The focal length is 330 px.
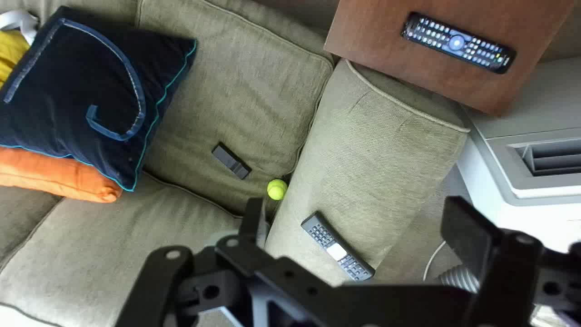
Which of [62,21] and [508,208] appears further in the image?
[62,21]

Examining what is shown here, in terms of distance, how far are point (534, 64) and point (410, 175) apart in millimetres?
313

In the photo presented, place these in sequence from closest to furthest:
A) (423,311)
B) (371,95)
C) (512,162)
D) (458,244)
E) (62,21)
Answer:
(423,311) < (458,244) < (512,162) < (371,95) < (62,21)

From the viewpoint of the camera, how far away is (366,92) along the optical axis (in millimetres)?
660

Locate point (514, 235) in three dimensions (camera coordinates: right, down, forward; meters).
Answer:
(0.079, 0.025, 0.119)

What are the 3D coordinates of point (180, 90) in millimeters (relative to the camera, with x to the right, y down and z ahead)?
(-310, -209, 928)

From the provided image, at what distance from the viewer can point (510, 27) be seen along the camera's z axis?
2.029 ft

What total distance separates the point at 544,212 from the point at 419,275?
45.09 inches

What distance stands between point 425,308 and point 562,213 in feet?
1.716

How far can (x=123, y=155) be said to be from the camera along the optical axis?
0.761 meters

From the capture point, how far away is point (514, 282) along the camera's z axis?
0.087 meters

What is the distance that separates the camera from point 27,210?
2.753 ft

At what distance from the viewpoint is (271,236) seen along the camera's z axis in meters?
0.903

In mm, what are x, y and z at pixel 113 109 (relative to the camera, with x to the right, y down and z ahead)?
(-402, -126, 749)

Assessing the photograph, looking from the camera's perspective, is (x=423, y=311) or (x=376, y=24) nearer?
(x=423, y=311)

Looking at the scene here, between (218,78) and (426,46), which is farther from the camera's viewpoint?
(218,78)

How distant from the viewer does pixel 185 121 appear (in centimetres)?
96.4

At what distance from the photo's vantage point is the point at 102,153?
2.426ft

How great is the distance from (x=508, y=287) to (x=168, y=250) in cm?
9.8

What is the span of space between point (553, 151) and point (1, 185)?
1.164 m

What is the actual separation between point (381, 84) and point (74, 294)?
804 millimetres

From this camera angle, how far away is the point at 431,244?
144.1 cm

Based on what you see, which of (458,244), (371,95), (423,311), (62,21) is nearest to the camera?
(423,311)
